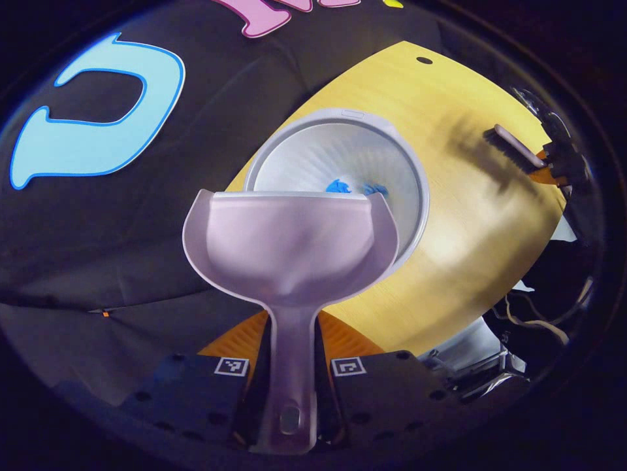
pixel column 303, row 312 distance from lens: 12.8 cm.
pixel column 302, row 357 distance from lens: 9.8 cm.
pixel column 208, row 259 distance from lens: 14.1 cm.
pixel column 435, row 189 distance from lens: 33.2 cm.
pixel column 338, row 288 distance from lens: 15.0 cm.
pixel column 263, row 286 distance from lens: 14.7 cm.
